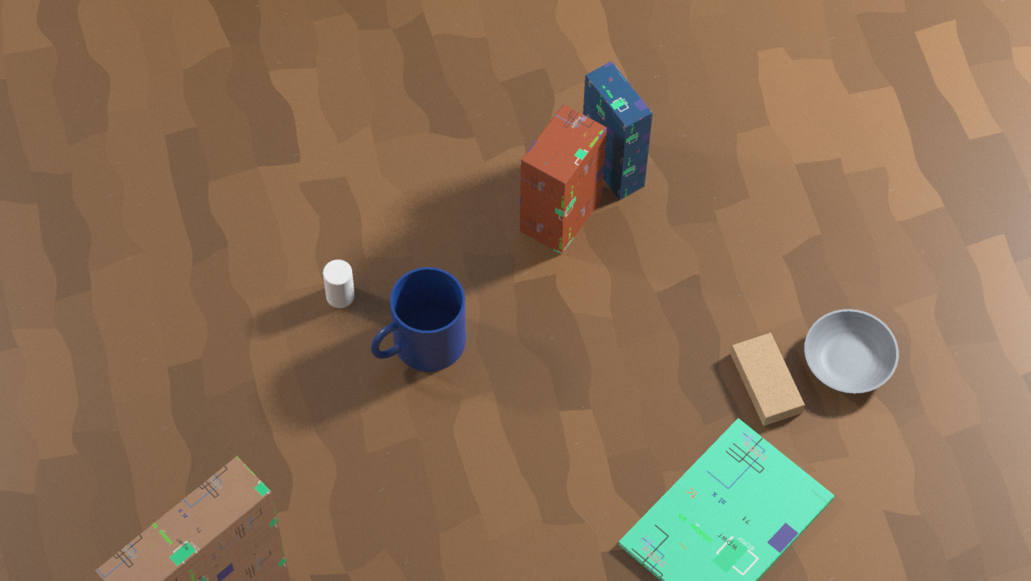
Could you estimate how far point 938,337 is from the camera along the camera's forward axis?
2.86 m

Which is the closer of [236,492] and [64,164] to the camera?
[236,492]

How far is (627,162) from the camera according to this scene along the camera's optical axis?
2880 mm

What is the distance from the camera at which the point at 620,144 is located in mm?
2849

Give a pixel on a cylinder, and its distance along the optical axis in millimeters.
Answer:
[339,284], 2823 millimeters

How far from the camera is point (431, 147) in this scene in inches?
117.77

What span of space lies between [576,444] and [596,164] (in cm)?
34.8

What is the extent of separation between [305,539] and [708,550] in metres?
0.48

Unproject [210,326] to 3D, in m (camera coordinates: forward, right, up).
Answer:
(2.864, -0.380, -0.045)

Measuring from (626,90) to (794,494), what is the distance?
534 millimetres

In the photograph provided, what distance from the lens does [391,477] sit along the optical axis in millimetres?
2767

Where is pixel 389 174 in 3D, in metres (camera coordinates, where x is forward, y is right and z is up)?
(2.972, -0.163, 0.150)

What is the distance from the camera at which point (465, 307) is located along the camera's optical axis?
9.120 feet

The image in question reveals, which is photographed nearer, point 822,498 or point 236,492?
point 236,492

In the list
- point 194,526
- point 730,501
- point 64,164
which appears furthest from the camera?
point 64,164

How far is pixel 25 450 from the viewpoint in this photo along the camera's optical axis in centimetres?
278.1

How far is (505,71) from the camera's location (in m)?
3.05

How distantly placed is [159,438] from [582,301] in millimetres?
550
